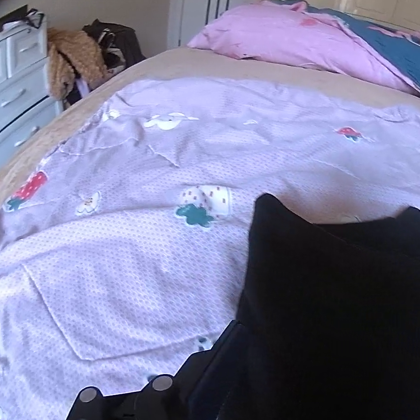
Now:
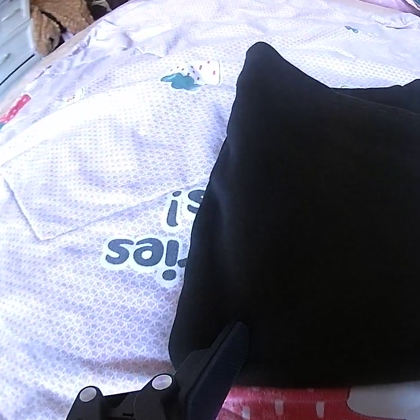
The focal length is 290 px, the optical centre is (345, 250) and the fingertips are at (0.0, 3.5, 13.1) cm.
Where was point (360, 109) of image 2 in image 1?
[357, 257]
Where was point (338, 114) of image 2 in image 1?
[339, 265]
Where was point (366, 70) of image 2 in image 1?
[365, 192]
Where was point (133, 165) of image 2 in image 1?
[160, 306]
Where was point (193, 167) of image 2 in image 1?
[214, 314]
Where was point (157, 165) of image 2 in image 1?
[181, 307]
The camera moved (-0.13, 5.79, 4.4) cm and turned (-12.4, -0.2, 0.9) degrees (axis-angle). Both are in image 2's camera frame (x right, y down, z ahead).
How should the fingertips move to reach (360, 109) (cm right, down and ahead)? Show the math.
In image 1: (357, 257)
Lens distortion: too large to triangulate
Depth by eye ≈ 17.4 cm
Right of the camera ≈ 1.0 cm
Down from the camera ≈ -9.3 cm
Offset = (right, down, depth) - fingertips = (1.0, -9.3, 17.4) - (0.0, 3.5, 13.1) = (1.0, -12.8, 4.3) cm
Would closing now pinch that exact spot? no
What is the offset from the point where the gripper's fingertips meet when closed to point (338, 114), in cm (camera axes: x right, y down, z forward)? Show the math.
In image 1: (339, 265)
Lens distortion: too large to triangulate
Depth by eye ≈ 16.4 cm
Right of the camera ≈ -0.5 cm
Down from the camera ≈ -8.4 cm
Offset = (right, down, depth) - fingertips = (-0.5, -8.4, 16.4) - (0.0, 3.5, 13.1) = (-0.5, -11.9, 3.3) cm
Would closing now pinch that exact spot? no
